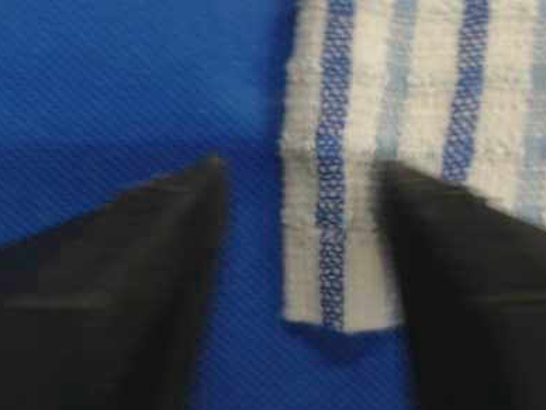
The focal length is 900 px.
Q1. Estimate depth: point (218, 37).
A1. 16.9 centimeters

Q2. Estimate depth: point (96, 24).
A2. 16.8 centimeters

Q3. Estimate depth: point (473, 11).
A3. 16.3 centimeters

